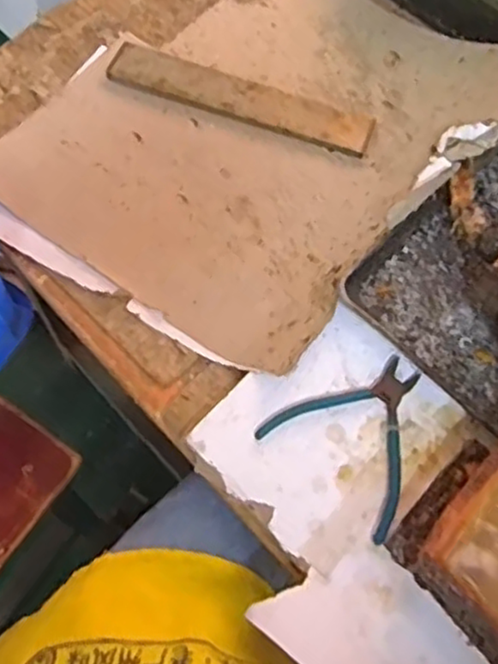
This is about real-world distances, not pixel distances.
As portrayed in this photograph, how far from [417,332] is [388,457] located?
0.120 meters

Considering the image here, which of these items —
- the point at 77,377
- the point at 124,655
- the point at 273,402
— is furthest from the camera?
the point at 77,377

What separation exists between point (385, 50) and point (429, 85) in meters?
0.083

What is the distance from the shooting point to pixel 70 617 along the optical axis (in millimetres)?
557

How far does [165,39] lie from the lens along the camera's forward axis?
81.0 centimetres

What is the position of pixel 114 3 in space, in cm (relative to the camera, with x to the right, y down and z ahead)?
(-16.3, -39.7, 79.6)

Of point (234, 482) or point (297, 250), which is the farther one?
point (297, 250)

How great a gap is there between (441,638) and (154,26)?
70.8 centimetres

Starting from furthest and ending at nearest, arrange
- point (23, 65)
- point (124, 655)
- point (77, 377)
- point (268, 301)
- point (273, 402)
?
point (77, 377) → point (23, 65) → point (268, 301) → point (273, 402) → point (124, 655)

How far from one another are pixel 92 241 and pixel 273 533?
1.092 feet

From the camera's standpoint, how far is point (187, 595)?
0.563 metres

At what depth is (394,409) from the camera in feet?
1.953

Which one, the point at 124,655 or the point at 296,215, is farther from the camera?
the point at 296,215

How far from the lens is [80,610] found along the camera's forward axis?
0.558 meters

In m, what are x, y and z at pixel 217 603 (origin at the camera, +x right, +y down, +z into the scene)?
(-0.025, 0.215, 0.567)

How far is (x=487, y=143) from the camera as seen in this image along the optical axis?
0.655 m

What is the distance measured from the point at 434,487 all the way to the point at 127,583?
259mm

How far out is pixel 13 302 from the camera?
0.707 meters

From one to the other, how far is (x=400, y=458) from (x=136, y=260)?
315mm

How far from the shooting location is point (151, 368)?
2.094 feet

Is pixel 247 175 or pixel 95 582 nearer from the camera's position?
pixel 95 582

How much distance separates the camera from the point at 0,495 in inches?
26.71

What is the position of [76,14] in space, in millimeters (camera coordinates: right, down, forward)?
(-204, -376, 781)
